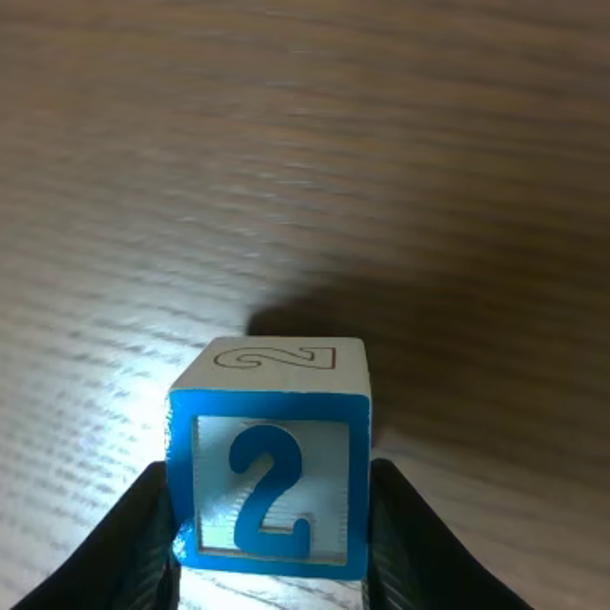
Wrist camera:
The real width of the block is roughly 1.1 inches.
